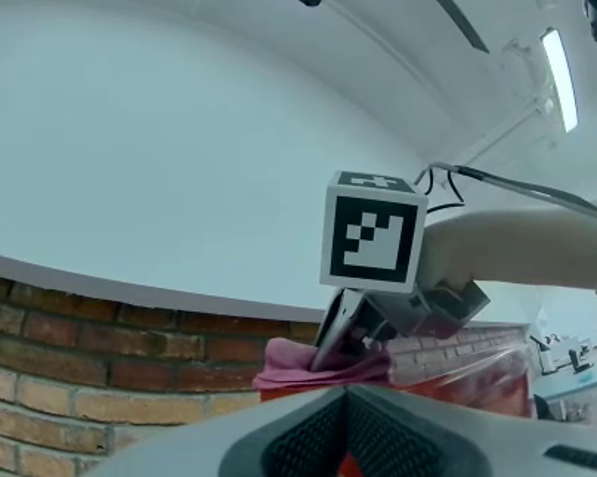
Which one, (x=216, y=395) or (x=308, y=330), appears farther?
(x=308, y=330)

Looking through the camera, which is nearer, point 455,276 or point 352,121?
point 455,276

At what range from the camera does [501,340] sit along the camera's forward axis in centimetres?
120.9

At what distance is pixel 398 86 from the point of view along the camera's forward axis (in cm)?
152.9

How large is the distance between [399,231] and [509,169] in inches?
108.16

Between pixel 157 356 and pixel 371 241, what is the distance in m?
0.44

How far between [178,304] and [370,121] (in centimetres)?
184.3

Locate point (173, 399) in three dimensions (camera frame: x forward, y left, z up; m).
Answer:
(0.322, 0.239, -0.274)

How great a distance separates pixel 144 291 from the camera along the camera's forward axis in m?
0.32

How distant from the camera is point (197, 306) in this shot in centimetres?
37.2

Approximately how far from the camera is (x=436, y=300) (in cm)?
15.7

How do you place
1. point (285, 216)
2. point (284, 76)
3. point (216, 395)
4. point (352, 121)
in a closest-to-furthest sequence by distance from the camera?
point (216, 395)
point (285, 216)
point (284, 76)
point (352, 121)

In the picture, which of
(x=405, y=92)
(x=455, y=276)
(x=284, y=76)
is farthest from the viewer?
(x=405, y=92)

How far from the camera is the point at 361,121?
1511 millimetres

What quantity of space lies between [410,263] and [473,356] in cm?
128.6

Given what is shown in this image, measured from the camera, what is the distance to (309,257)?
487 mm

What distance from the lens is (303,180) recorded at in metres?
0.66

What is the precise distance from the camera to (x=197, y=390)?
350 millimetres

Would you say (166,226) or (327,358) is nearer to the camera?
(327,358)

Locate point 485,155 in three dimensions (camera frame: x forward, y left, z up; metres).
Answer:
(1.629, -1.700, 0.868)

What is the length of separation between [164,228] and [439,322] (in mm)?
414

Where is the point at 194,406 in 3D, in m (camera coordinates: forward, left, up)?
(0.329, 0.206, -0.295)

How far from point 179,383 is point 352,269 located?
1.349 feet
